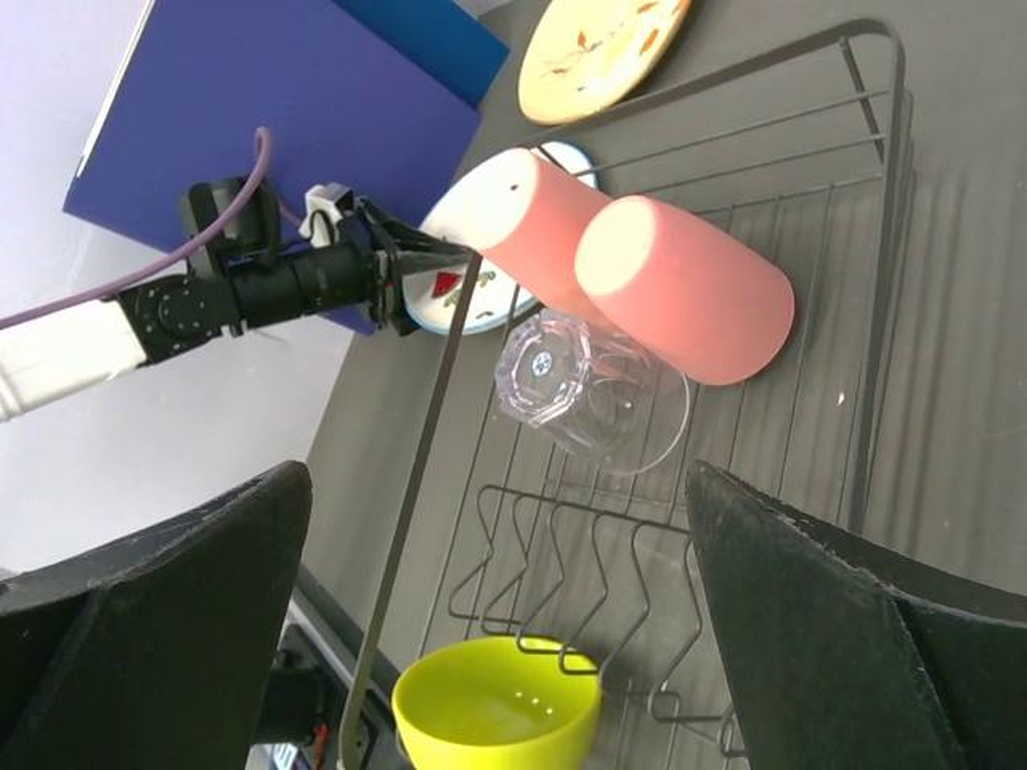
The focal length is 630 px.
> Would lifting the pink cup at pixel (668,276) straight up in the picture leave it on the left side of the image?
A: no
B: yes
A: no
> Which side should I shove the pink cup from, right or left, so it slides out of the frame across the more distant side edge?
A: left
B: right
B: right
